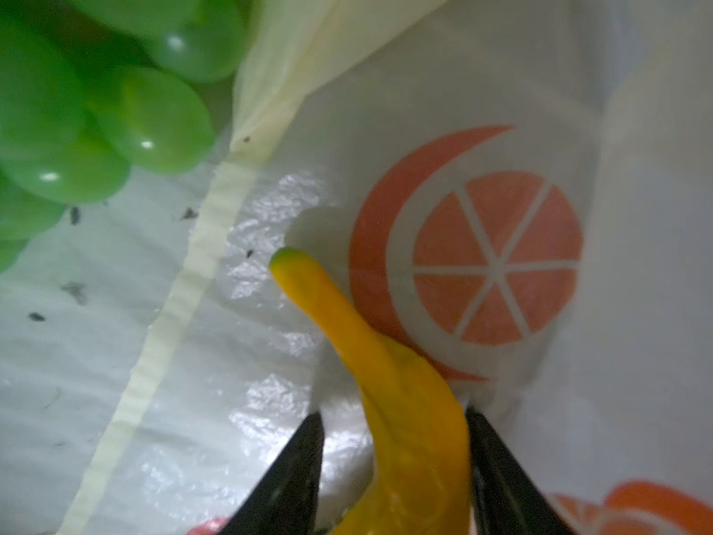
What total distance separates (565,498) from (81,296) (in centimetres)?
16.5

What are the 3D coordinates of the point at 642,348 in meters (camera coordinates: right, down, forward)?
(0.084, 0.022, 0.079)

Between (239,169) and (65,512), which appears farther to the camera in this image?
(65,512)

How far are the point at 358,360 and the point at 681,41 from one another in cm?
10.1

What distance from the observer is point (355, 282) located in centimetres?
8.4

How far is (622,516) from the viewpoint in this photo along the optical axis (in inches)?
3.90

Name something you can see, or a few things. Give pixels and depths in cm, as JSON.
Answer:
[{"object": "yellow banana", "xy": [337, 315], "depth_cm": 8.0}]

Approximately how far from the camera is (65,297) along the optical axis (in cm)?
9.5

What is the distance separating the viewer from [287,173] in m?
0.077

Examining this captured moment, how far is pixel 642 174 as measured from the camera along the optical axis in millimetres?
67

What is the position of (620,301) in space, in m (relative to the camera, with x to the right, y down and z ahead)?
(0.073, 0.009, 0.076)

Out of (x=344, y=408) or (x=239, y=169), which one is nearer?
(x=239, y=169)

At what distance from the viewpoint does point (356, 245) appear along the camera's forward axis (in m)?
0.081

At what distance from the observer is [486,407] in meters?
0.093

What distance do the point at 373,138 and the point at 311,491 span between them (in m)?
0.089

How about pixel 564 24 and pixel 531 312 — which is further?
pixel 531 312

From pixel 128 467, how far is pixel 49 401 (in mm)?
32

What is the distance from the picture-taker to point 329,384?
0.097 meters
